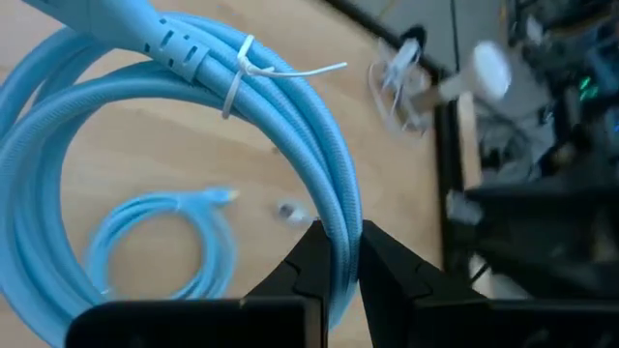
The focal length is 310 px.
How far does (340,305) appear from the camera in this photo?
0.095 m

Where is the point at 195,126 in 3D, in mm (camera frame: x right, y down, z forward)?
(-135, -60, 363)

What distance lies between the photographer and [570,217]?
20.1 centimetres

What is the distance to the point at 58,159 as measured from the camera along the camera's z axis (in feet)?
0.333

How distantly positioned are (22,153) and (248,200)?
297 mm

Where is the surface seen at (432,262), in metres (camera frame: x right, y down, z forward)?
(0.218, 0.154, 0.564)

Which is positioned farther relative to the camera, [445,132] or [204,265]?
[445,132]

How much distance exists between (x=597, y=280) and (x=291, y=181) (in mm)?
321

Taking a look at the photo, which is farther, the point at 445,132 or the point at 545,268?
the point at 445,132

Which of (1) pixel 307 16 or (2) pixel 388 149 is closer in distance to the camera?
(1) pixel 307 16

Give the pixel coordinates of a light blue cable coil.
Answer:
(243, 107)

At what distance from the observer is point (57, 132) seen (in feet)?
0.316

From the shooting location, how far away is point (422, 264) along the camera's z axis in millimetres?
72

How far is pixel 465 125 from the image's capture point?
727 millimetres

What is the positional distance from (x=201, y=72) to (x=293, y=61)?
1.401ft

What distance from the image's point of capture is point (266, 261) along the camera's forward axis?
14.94 inches

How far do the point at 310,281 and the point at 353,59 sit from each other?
55.1cm

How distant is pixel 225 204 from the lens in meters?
0.364
